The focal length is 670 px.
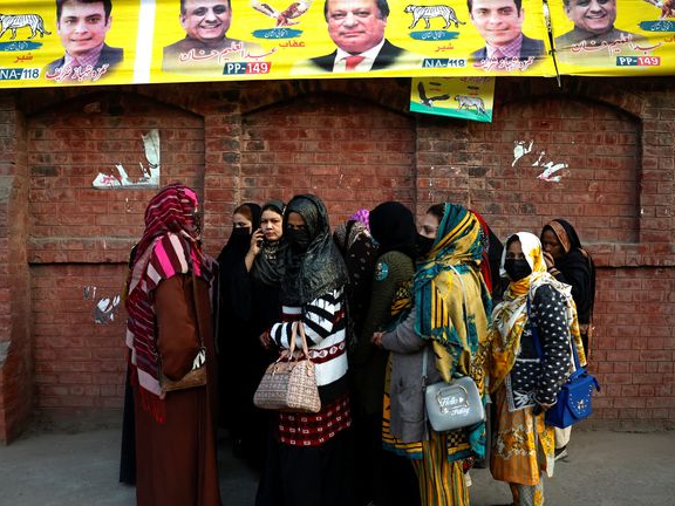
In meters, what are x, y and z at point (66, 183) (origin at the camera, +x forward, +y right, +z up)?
(5.76, -2.36, 0.61)

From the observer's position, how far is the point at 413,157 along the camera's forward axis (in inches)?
226

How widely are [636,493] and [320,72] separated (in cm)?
381

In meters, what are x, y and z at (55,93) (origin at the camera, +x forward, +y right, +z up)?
(5.58, -2.38, 1.35)

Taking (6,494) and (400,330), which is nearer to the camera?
(400,330)

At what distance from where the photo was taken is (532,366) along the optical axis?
3.87 meters

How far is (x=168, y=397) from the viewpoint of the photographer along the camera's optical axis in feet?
12.6

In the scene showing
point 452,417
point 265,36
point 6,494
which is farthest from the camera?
point 265,36

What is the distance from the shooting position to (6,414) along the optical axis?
17.5 feet

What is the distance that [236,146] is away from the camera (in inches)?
223

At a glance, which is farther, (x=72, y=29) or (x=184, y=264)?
(x=72, y=29)

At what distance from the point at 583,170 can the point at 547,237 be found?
1080 mm

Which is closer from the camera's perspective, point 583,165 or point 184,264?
point 184,264

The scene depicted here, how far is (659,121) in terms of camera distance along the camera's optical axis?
5.72 m

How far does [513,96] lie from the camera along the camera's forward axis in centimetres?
568

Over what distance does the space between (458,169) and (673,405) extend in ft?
9.12

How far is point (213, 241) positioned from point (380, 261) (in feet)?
7.05

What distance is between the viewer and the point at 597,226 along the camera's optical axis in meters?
5.86

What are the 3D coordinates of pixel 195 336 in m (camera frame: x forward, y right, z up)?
(3.70, -0.79, -0.47)

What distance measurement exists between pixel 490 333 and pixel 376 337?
0.66 meters

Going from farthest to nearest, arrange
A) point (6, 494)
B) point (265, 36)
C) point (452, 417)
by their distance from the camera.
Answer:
1. point (265, 36)
2. point (6, 494)
3. point (452, 417)

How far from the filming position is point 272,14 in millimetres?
5346

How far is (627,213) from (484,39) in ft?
6.54
